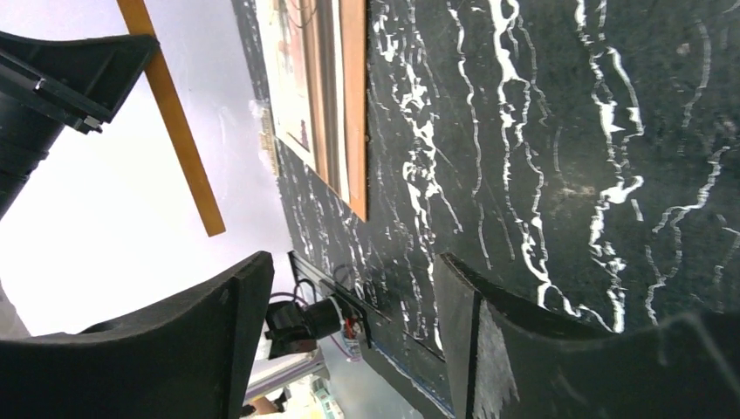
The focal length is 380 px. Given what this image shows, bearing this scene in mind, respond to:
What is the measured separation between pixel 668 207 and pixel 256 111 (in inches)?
30.90

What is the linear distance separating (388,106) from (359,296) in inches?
12.81

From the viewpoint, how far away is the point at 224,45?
2.697 ft

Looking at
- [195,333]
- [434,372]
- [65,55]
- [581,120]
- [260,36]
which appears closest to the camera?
[195,333]

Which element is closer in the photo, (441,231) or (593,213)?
(593,213)

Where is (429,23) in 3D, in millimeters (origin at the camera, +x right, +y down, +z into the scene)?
(44, -143, 283)

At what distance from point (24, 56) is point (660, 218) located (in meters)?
0.422

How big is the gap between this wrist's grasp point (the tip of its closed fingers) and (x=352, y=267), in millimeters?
439

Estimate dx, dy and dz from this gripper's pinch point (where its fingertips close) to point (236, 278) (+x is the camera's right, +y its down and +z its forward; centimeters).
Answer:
(-3.1, 0.1, -4.0)

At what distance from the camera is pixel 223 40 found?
82.1cm

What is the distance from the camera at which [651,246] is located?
18.7cm

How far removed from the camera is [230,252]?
2.884 ft

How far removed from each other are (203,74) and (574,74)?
31.62 inches

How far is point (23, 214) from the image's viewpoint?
0.700 metres

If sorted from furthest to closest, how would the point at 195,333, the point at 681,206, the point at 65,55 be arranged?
the point at 65,55 > the point at 681,206 > the point at 195,333

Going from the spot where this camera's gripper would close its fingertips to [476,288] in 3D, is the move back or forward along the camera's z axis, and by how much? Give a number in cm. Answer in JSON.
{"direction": "back", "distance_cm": 5.1}

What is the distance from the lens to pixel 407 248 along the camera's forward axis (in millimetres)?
411

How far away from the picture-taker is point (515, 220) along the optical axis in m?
0.263

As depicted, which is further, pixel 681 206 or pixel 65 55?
pixel 65 55

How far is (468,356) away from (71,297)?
912mm

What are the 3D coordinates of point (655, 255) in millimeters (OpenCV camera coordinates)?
(142, 21, 187)

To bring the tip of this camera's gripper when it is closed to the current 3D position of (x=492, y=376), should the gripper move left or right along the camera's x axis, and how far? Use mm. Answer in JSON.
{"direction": "right", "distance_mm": 33}

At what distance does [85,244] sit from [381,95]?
717 millimetres

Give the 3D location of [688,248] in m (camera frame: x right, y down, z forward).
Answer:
(0.147, 0.016, 0.173)

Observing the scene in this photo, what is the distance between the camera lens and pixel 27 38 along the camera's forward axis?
0.902 ft

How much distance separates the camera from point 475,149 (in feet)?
0.912

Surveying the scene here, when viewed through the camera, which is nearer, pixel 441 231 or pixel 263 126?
pixel 441 231
